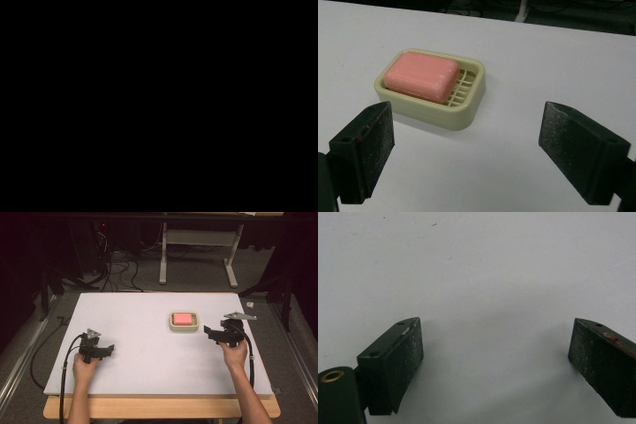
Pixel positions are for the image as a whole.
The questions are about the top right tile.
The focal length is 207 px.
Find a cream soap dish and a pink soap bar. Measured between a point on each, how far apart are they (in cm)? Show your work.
Cream soap dish: at (464, 110), depth: about 21.2 cm
Pink soap bar: at (421, 76), depth: about 22.6 cm
Gap across the image: about 5.9 cm
Depth gap = 22.6 - 21.2 = 1.4 cm
Straight-line distance = sqrt(gap across the image^2 + depth gap^2) = sqrt(5.9^2 + 1.4^2) = 6.1 cm
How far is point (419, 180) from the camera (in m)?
0.202
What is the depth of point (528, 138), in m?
0.217
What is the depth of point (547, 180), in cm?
18.9
